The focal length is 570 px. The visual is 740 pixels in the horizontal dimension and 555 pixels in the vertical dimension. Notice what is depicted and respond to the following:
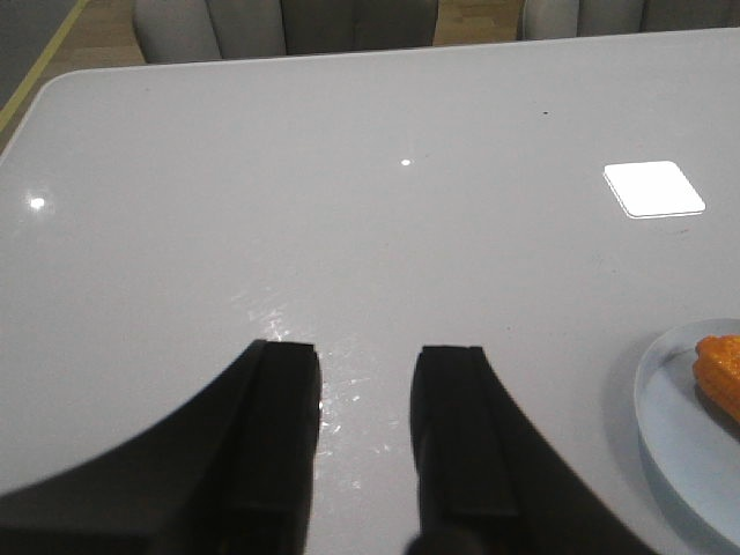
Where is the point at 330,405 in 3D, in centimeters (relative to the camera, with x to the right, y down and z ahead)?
(-3.0, 11.2, 41.5)

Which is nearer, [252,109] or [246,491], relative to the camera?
[246,491]

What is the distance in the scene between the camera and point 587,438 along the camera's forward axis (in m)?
0.393

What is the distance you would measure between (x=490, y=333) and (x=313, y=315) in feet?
0.479

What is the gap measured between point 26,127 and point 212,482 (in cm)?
75.2

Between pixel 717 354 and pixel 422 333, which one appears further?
pixel 422 333

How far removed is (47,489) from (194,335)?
412mm

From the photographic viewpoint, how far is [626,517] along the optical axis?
35.7 cm

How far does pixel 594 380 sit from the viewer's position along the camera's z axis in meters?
0.425

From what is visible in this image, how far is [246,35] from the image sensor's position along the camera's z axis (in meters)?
1.032

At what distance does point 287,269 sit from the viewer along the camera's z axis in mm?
513

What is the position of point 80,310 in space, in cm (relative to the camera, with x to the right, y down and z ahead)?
(-24.6, 5.0, 48.4)

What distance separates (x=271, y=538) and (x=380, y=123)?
2.077ft

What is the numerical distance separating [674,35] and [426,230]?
54.7 centimetres

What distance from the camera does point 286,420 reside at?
9.3 centimetres

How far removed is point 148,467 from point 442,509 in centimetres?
3.8

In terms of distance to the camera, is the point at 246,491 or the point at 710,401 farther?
the point at 710,401

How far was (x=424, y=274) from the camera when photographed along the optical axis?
50.4 centimetres

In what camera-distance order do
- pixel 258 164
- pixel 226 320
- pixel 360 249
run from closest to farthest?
pixel 226 320 → pixel 360 249 → pixel 258 164

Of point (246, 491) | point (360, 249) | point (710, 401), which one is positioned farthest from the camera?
point (360, 249)

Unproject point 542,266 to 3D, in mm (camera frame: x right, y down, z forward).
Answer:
(153, 13, 506)

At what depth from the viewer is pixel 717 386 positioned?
0.387m

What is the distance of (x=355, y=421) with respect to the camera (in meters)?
0.405
